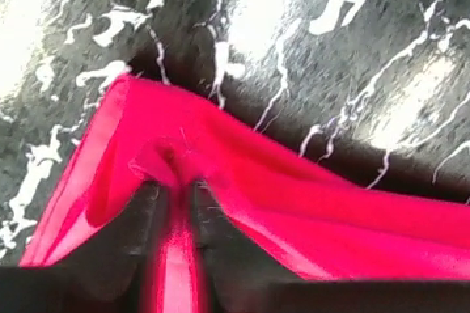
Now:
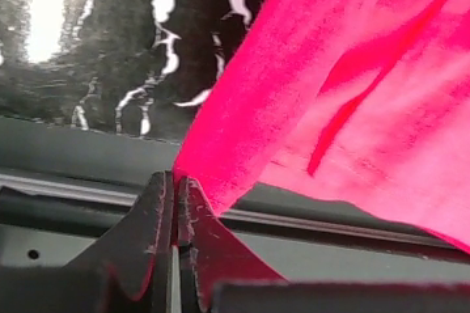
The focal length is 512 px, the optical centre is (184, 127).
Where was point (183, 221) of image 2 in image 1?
on the gripper
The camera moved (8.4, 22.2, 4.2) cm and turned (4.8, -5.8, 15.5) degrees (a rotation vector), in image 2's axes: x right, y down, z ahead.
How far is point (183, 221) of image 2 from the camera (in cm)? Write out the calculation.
In image 1: it moves with the camera, so can't triangulate
Depth by eye ≈ 11.1 cm
